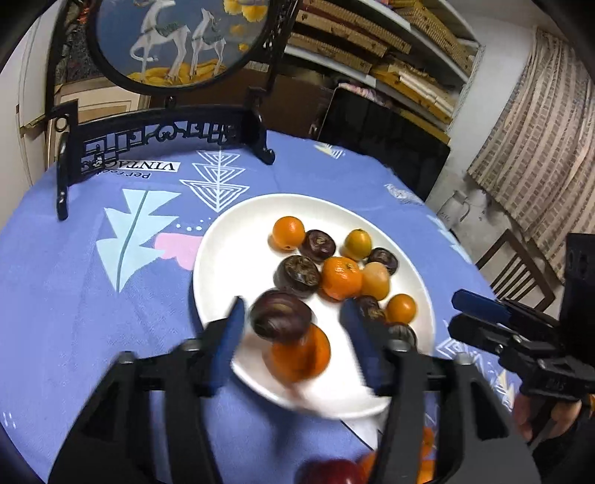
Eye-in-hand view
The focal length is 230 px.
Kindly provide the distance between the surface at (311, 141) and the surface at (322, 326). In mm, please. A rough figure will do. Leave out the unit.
561

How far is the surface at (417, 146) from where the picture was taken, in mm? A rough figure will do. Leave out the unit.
1237

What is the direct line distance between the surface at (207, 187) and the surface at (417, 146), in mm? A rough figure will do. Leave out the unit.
1423

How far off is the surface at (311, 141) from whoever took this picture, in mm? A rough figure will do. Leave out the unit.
618

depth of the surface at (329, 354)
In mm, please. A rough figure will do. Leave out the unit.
154

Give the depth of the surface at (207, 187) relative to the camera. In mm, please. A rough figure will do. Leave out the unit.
309

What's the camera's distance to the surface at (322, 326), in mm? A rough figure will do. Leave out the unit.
206

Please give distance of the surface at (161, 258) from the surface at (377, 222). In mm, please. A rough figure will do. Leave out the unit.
346

